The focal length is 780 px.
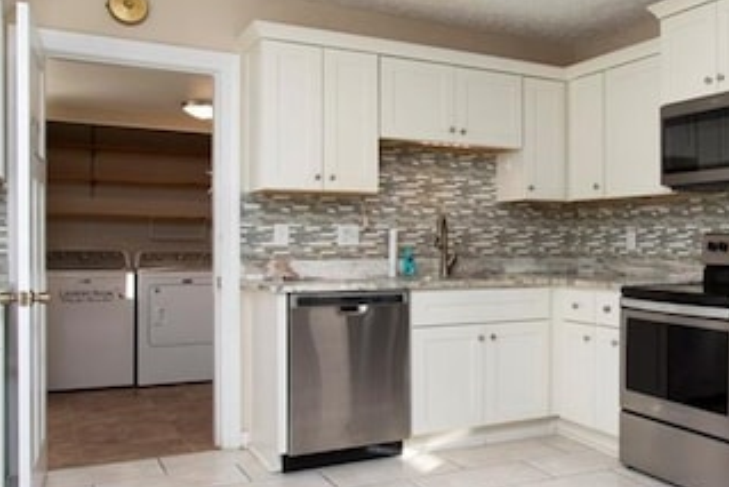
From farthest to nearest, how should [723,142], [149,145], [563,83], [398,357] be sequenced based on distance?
[149,145] > [563,83] > [398,357] > [723,142]

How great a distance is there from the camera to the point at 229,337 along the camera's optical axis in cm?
437

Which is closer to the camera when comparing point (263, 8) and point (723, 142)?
point (723, 142)

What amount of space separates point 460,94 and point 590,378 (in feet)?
5.75

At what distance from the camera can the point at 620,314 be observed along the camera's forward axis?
11.9ft

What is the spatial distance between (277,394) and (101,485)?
836mm

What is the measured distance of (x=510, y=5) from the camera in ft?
14.0

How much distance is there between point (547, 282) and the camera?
4195mm

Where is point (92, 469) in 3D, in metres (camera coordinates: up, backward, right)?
(-1.08, -3.99, -1.26)

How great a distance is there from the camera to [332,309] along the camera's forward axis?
382 cm

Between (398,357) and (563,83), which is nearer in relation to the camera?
(398,357)

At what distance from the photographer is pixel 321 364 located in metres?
3.80

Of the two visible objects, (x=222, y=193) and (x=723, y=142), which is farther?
(x=222, y=193)

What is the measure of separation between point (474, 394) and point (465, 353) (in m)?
0.23

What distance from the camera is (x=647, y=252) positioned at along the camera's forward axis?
435cm

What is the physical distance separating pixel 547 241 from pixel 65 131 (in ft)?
14.5

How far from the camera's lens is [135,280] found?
6.31 metres

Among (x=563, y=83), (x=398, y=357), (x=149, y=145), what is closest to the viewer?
(x=398, y=357)

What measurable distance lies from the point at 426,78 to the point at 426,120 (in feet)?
0.75

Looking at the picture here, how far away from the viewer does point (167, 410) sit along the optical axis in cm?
544

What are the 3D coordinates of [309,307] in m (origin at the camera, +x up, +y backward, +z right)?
(-0.30, -3.78, -0.24)

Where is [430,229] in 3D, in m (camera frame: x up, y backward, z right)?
(0.08, -4.72, 0.42)

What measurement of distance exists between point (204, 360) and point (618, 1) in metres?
4.23
